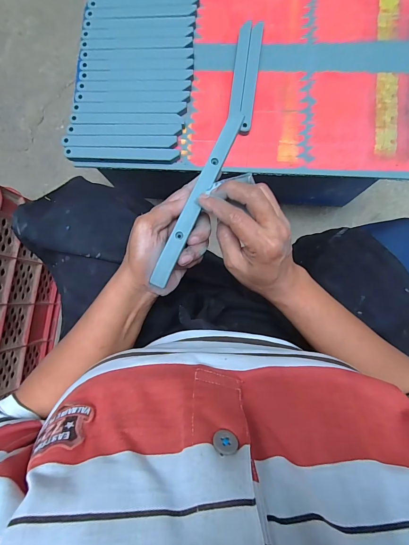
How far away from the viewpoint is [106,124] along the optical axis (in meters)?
0.52

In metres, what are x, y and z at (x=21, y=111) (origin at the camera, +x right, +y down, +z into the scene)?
(-0.537, -0.473, 0.868)

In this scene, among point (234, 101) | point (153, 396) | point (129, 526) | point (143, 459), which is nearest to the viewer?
point (129, 526)

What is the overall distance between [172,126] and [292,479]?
51.4 centimetres

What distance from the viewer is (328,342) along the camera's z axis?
0.30 meters

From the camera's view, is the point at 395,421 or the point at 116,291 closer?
the point at 395,421

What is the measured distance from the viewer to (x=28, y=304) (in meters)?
0.70

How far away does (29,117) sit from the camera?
34.12 inches

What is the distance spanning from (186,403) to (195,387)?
0.01 metres

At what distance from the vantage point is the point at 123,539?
0.14 m

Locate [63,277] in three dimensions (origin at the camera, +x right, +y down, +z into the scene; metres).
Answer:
(-0.183, 0.006, 0.384)

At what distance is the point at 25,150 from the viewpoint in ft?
2.81

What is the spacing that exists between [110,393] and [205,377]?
0.209ft

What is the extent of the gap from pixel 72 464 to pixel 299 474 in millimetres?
120

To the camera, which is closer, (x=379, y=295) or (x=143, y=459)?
(x=143, y=459)

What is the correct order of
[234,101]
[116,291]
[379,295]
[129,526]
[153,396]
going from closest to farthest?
[129,526]
[153,396]
[116,291]
[379,295]
[234,101]

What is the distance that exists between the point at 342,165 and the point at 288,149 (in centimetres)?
9.2

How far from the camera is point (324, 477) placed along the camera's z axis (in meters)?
0.16

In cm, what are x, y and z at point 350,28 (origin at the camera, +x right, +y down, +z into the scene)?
(25.3, -42.5, 51.4)

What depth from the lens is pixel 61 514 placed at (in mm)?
132

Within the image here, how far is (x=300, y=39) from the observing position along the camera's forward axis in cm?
51.9

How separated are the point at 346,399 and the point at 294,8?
0.65 meters

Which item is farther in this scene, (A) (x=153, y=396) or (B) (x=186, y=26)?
(B) (x=186, y=26)
